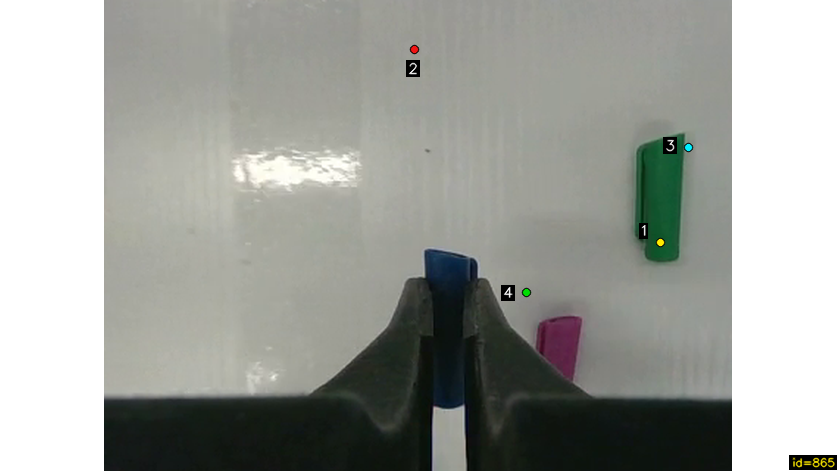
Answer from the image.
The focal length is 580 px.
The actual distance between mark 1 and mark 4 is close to 5 cm.
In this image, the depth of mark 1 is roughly 18 cm.
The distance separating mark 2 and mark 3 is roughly 10 cm.
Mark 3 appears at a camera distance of 18 cm.
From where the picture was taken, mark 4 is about 20 cm away.
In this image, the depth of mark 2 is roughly 19 cm.
